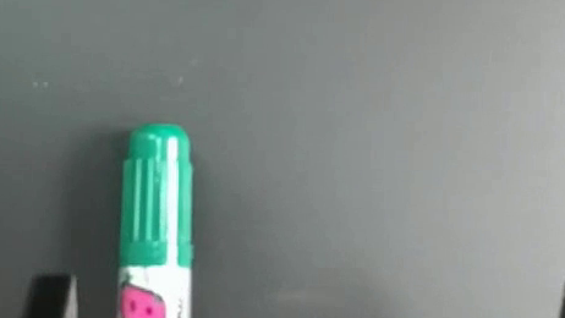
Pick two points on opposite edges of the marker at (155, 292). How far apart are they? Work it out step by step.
Real size ≈ 1.6 cm
Edge pixels: (119, 292), (190, 293)
Size in pixels = √((190 − 119)² + (293 − 292)²) = 71 px
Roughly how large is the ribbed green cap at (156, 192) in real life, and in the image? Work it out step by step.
Real size ≈ 3.3 cm
Edge pixels: (156, 124), (156, 264)
Size in pixels = 264 − 124 = 140 px
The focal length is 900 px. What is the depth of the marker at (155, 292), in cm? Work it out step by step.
Depth = focal length × real size ÷ size in pixels = 900 × 1.6 ÷ 71 = 20.3 cm
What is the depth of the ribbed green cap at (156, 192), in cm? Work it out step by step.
Depth = focal length × real size ÷ size in pixels = 900 × 3.3 ÷ 140 = 21.2 cm
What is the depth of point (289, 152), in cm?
22.4
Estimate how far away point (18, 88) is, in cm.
22.1
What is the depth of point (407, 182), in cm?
22.6
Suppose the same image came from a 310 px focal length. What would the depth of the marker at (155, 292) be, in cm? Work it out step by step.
Depth = focal length × real size ÷ size in pixels = 310 × 1.6 ÷ 71 = 7.0 cm
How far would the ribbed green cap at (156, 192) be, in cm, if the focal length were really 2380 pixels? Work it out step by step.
Depth = focal length × real size ÷ size in pixels = 2380 × 3.3 ÷ 140 = 56.1 cm
